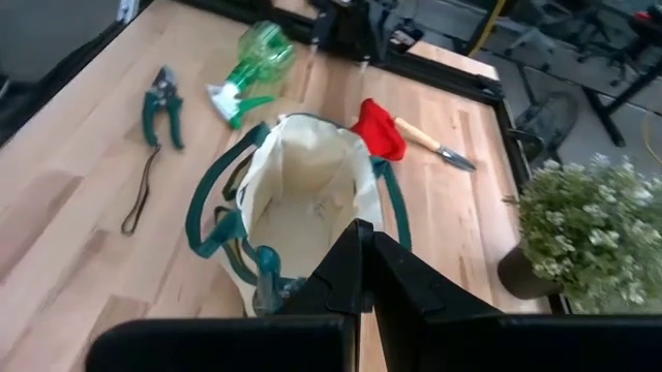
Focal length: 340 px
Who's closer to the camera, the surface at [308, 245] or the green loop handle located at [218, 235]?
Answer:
the green loop handle located at [218, 235]
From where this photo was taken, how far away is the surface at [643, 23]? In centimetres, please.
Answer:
214.7cm
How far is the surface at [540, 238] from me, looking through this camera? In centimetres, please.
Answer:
36.7cm
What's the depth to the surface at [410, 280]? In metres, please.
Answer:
0.070m
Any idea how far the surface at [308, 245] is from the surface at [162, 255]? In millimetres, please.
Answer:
163mm
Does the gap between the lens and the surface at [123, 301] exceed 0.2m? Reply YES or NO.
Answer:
YES
